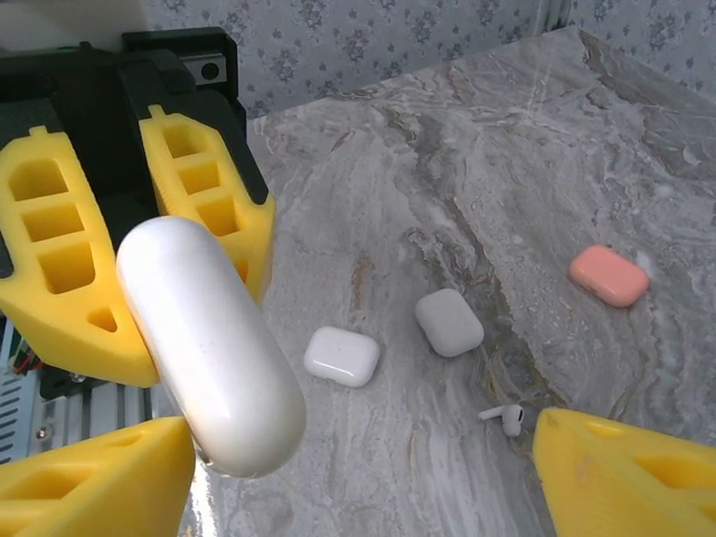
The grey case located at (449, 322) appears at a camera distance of 36.1 centimetres.
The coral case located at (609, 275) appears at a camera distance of 37.3 centimetres.
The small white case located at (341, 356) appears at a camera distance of 35.3 centimetres.
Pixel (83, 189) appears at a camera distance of 10.4 centimetres.
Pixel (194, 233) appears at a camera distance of 9.2 centimetres.
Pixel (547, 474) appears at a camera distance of 8.9 centimetres.
